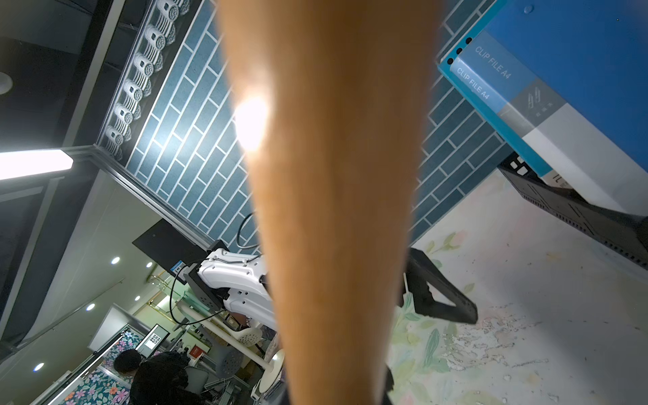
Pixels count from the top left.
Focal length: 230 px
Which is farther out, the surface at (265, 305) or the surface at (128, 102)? the surface at (128, 102)
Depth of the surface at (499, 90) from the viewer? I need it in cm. roughly 27.8 cm
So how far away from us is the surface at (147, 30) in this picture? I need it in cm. roughly 59.9 cm
